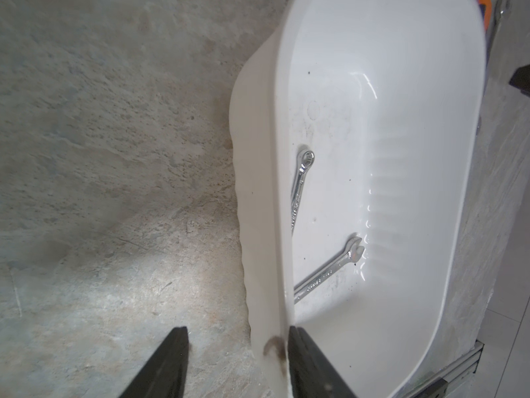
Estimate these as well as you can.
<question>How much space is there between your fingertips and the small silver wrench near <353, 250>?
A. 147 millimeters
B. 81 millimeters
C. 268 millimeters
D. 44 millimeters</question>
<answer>A.</answer>
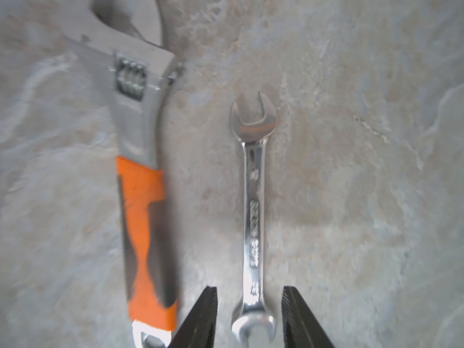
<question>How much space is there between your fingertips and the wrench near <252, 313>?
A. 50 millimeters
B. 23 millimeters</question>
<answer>A.</answer>
